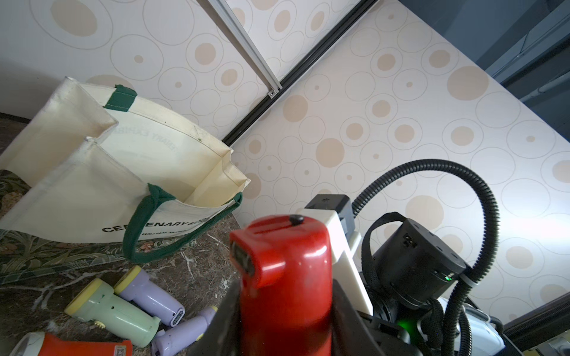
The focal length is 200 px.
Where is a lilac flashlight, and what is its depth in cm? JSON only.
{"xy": [135, 288], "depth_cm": 32.6}
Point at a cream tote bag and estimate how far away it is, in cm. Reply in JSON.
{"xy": [127, 174], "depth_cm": 21.3}
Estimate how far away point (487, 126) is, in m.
0.595
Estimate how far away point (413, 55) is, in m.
0.672
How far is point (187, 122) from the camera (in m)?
0.425
